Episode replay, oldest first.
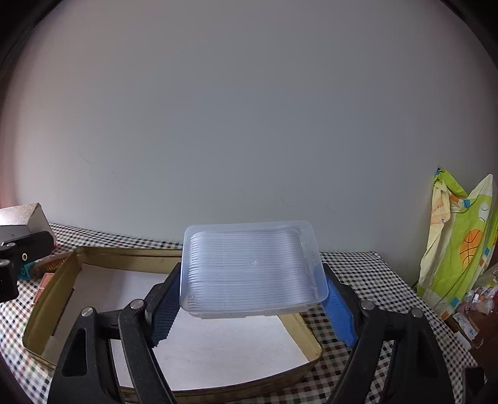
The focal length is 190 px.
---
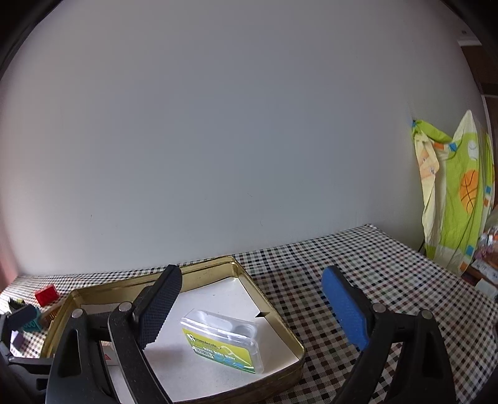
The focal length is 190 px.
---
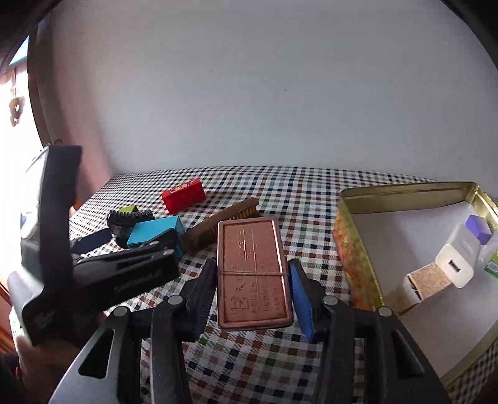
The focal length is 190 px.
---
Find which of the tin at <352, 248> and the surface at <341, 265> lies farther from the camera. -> For the tin at <352, 248> versus the surface at <341, 265>, the deeper object is the surface at <341, 265>.
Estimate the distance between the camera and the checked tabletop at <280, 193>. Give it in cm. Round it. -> The depth of the checked tabletop at <280, 193> is 28 cm.
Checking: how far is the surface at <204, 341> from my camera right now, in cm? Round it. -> Measured from the camera, the surface at <204, 341> is 14 cm away.
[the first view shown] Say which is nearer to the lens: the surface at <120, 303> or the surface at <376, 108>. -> Of the two, the surface at <120, 303> and the surface at <376, 108>, the one nearest the camera is the surface at <120, 303>.
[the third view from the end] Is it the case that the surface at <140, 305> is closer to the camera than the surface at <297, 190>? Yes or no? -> Yes.
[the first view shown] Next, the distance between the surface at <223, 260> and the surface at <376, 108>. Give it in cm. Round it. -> The Euclidean distance from the surface at <223, 260> to the surface at <376, 108> measures 46 cm.
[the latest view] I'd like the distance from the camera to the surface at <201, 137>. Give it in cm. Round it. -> The photo places the surface at <201, 137> at a depth of 35 cm.
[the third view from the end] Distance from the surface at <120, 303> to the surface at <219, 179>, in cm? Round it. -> As the crow flies, the surface at <219, 179> to the surface at <120, 303> is 26 cm.
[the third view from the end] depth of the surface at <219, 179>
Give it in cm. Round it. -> In camera coordinates, the surface at <219, 179> has a depth of 34 cm.
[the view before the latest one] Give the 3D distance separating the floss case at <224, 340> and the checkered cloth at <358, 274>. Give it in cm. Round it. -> The actual distance between the floss case at <224, 340> and the checkered cloth at <358, 274> is close to 25 cm.
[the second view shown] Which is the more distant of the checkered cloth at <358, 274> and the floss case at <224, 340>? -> Between the checkered cloth at <358, 274> and the floss case at <224, 340>, the more distant from the lens is the checkered cloth.
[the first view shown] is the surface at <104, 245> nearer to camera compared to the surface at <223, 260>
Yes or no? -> No.
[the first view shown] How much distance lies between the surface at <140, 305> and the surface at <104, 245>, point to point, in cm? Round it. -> Taking depth into account, the surface at <140, 305> and the surface at <104, 245> are 33 cm apart.
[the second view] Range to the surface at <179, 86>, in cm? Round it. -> In camera coordinates, the surface at <179, 86> has a depth of 27 cm.
